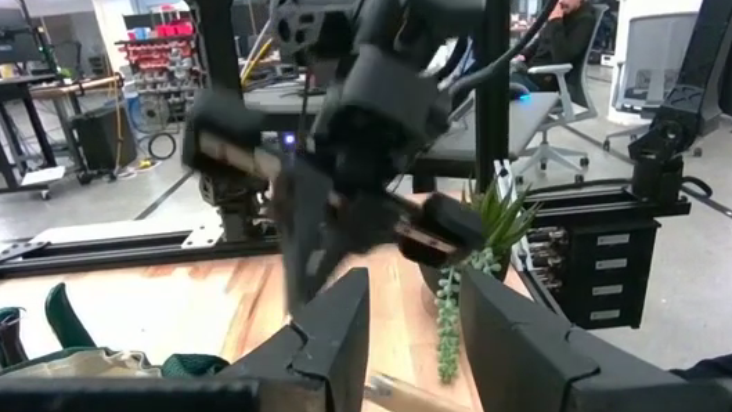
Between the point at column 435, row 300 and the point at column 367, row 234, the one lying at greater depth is the point at column 435, row 300.
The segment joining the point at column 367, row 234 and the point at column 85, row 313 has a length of 457 mm.
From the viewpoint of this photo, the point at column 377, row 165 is 268 mm away.
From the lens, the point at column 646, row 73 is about 3138 mm away.
